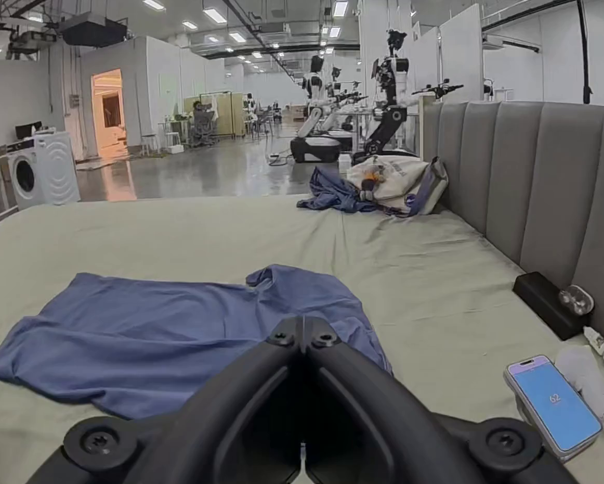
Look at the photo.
**Question:** Point (293, 117) and point (372, 248): which one is nearer to the camera? Answer in a sentence.
**Answer:** Of point (293, 117) and point (372, 248), nearest the camera position is point (372, 248).

**Question:** Need the camera-distance difference: point (293, 142) minus point (409, 164). No need to be exact. Answer in a sentence.
**Answer:** Along the optical axis, point (293, 142) is offset behind point (409, 164) by 321 cm.

**Question:** From point (293, 117), how far is point (102, 18)? No need to be exact. Answer in a sentence.
**Answer:** Point (102, 18) lies at a distance from point (293, 117) of about 530 cm.

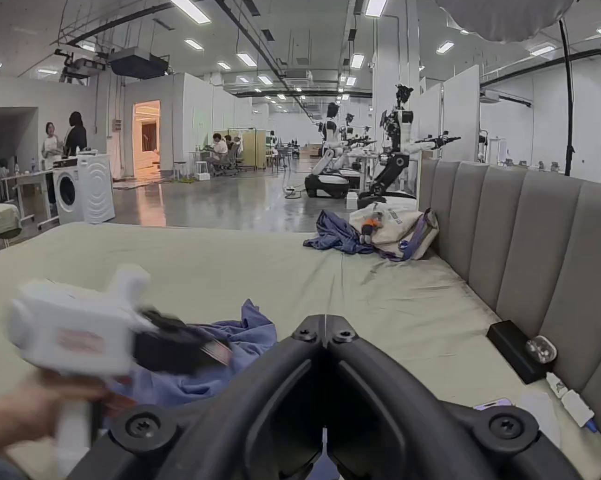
**Question:** Point (216, 241) and point (162, 141): which one is nearer to the camera? Answer in a sentence.
**Answer:** Of point (216, 241) and point (162, 141), nearest the camera position is point (216, 241).

**Question:** Need the camera-distance difference: point (223, 122) minus point (454, 195). No need to be exact. Answer in a sentence.
**Answer:** Along the optical axis, point (223, 122) is offset behind point (454, 195) by 618 cm.

**Question:** From point (216, 241), how far is point (223, 122)? No need to be exact. Answer in a sentence.
**Answer:** Point (223, 122) lies at a distance from point (216, 241) of about 702 cm.

